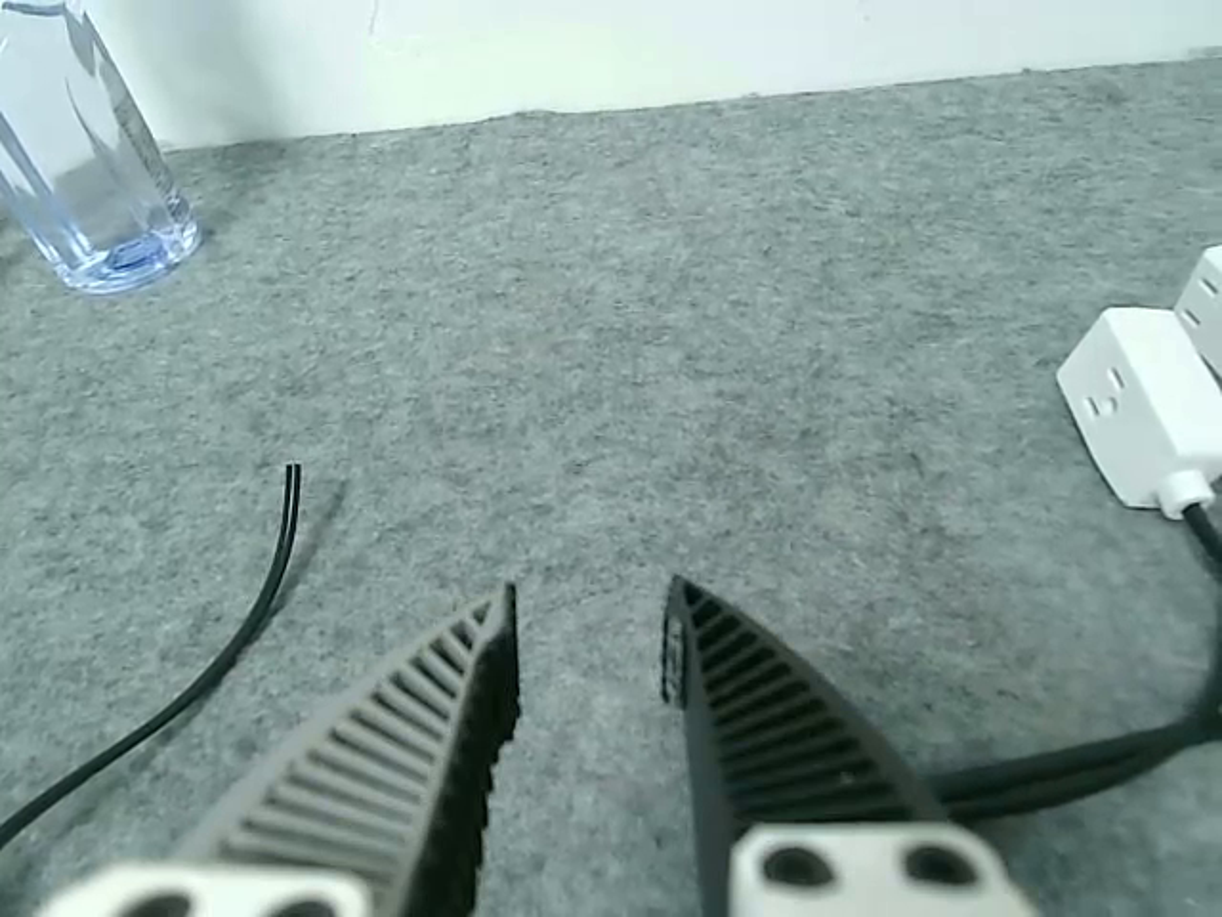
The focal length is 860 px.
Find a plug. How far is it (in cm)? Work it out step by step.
Pixel: (1142, 400)
Opposite edges: (1098, 319), (1200, 503)
Size in pixels = √((1200 - 1098)² + (503 - 319)²) = 210 px
True size ≈ 5.6 cm
Depth = focal length · true size / size in pixels = 860 · 5.6 / 210 = 22.9 cm
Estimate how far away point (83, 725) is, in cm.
22.1
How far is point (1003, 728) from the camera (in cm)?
19.4
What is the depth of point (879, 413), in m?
0.26
